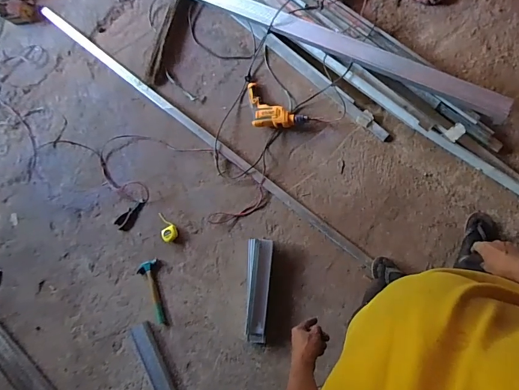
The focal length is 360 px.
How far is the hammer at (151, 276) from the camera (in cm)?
162.9
